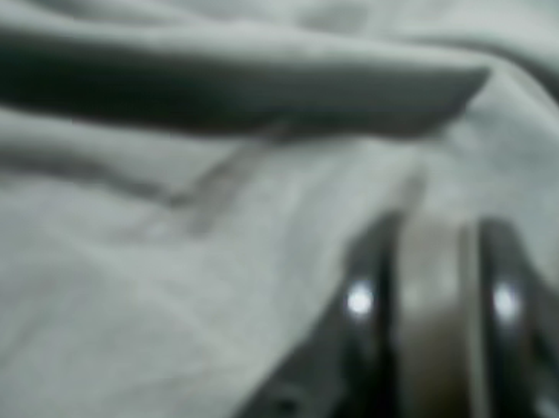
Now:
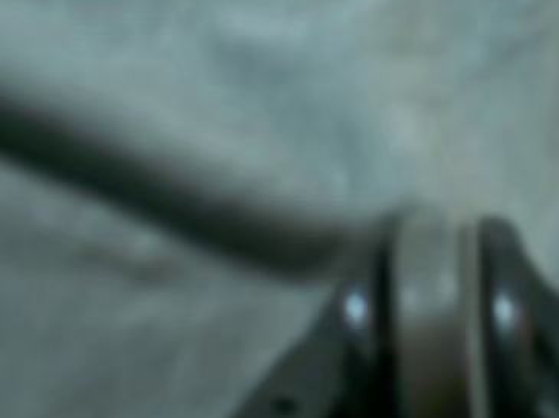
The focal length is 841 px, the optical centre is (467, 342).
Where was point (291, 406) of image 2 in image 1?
on the gripper
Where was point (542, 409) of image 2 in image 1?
on the gripper
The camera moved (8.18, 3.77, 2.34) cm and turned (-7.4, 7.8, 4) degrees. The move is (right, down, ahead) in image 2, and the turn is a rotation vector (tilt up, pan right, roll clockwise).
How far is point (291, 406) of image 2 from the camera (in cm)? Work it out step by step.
In image 1: it moves with the camera, so can't triangulate
Depth ≈ 8.5 cm
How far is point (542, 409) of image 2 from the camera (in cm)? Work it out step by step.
In image 1: it moves with the camera, so can't triangulate
Depth ≈ 8.9 cm
